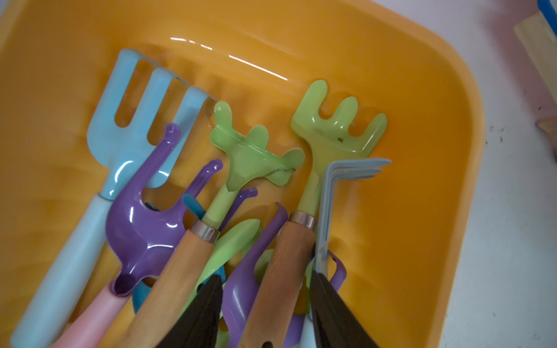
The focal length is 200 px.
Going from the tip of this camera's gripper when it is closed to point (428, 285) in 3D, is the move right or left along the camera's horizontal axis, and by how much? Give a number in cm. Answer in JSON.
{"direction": "right", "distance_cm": 8.6}

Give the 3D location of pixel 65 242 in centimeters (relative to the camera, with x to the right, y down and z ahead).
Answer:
(-14.0, 4.5, 13.4)

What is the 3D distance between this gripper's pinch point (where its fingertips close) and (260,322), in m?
0.031

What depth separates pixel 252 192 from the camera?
6.11 inches

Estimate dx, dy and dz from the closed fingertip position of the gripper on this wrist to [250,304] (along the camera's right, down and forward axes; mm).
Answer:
(-13, 29, 32)

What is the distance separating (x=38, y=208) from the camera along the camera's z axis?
0.129 metres

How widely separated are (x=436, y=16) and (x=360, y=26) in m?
0.146

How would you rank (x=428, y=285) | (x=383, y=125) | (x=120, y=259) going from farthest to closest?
(x=383, y=125)
(x=120, y=259)
(x=428, y=285)

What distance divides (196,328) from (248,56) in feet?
0.561

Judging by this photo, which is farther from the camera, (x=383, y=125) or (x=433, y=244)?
(x=383, y=125)

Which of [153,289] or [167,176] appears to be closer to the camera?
[153,289]

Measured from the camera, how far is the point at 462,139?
110 millimetres

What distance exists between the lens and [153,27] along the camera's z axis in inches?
6.02

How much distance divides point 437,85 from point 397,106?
0.028 m

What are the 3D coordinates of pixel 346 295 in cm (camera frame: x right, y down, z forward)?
(5.8, 8.5, 14.6)

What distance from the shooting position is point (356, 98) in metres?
0.160

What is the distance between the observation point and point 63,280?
13.0cm

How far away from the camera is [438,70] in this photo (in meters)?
0.113

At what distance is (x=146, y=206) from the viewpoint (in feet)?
0.446

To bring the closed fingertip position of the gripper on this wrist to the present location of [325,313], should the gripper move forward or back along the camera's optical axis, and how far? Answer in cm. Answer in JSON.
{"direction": "back", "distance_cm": 2.1}

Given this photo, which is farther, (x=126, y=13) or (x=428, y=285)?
(x=126, y=13)

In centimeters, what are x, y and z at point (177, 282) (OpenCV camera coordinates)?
(-5.7, 6.3, 12.1)

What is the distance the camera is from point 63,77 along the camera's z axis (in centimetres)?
12.2

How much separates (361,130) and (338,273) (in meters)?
0.110

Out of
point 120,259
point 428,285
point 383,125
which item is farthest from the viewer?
point 383,125

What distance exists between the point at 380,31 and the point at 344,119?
59 mm

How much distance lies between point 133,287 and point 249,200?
97 mm
